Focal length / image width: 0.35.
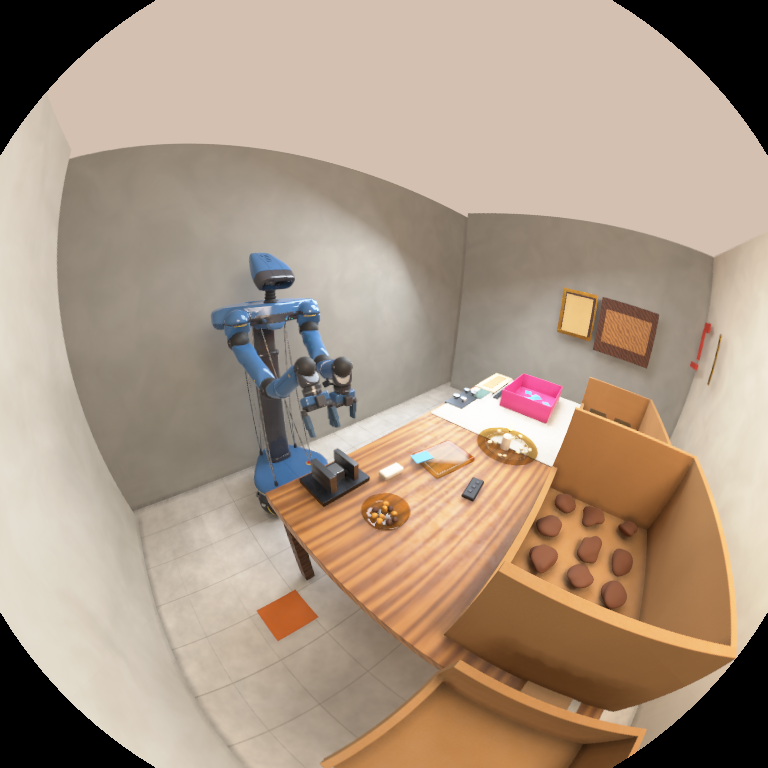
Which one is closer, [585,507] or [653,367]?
[585,507]

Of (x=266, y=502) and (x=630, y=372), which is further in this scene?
(x=630, y=372)

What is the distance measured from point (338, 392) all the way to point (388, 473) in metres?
0.419

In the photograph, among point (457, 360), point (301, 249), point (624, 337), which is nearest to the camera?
point (301, 249)

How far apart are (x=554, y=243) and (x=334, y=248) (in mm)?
2458

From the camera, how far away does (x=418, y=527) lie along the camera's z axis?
2.893ft

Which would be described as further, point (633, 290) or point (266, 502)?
point (633, 290)

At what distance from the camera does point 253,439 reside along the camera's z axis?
2.043 m

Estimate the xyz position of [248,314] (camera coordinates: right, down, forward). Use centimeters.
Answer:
(-69.5, -35.7, 123.1)

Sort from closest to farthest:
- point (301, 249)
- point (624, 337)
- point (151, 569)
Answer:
point (151, 569)
point (301, 249)
point (624, 337)

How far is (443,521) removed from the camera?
2.977 ft

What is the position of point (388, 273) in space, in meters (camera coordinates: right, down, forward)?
(0.045, -1.113, 2.557)

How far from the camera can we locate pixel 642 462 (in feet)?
2.261

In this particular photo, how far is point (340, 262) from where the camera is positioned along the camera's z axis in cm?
212.4

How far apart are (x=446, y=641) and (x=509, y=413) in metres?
1.508

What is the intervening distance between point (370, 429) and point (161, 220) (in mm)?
2620

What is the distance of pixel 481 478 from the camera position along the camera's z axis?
113.4 cm

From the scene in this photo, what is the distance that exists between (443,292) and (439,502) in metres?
2.932

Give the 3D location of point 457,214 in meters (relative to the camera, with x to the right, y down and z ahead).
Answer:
(0.994, -2.291, 3.050)

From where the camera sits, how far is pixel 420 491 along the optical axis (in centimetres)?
106.0

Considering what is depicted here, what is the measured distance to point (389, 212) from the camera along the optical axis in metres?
2.286

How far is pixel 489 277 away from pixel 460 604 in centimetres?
342.7

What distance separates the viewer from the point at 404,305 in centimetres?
287.9
